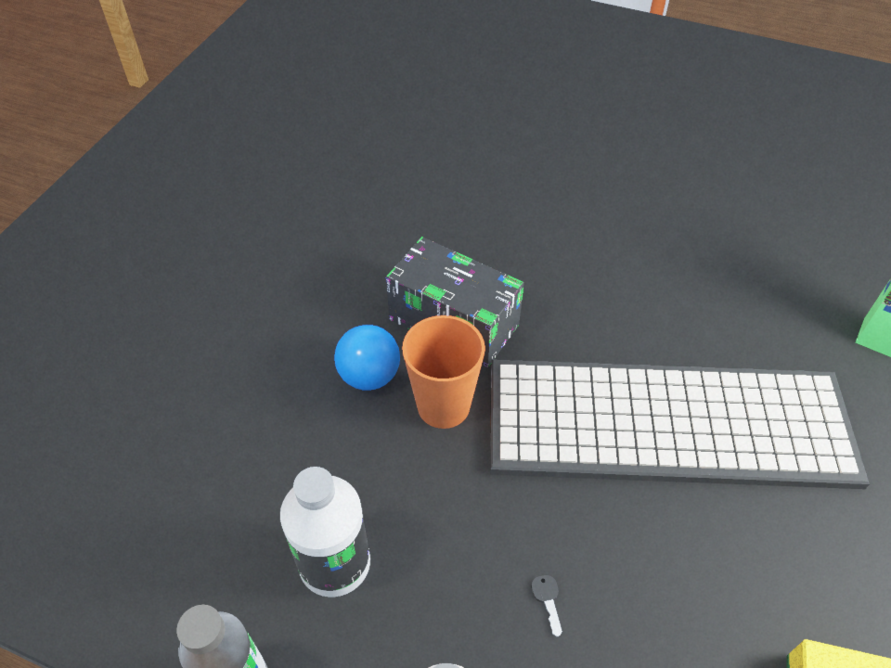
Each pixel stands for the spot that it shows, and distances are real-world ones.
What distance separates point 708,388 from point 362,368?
352 millimetres

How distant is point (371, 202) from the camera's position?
1.014m

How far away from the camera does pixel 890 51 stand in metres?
2.834

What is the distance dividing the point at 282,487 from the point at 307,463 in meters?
0.034

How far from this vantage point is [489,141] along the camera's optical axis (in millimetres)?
1088

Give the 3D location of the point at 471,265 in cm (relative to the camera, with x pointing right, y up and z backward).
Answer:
(2.7, 7.2, -84.9)

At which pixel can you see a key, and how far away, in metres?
(548, 597), 0.701 metres

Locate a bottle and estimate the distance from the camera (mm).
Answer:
(326,533), 620 mm

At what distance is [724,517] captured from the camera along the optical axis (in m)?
0.752

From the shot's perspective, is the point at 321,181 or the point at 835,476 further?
the point at 321,181

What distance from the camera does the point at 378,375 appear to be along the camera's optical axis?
31.42 inches

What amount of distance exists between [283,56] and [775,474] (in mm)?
902

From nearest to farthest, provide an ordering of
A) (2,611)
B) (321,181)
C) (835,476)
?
(2,611)
(835,476)
(321,181)

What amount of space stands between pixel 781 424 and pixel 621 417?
15.7cm

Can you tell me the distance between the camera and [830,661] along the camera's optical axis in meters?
0.633

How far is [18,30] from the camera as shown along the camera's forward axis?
2.905 m

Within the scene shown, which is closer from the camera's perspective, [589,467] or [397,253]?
[589,467]

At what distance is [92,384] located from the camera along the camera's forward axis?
33.17 inches

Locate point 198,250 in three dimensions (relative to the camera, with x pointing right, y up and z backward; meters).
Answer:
(-0.296, 0.099, -0.961)
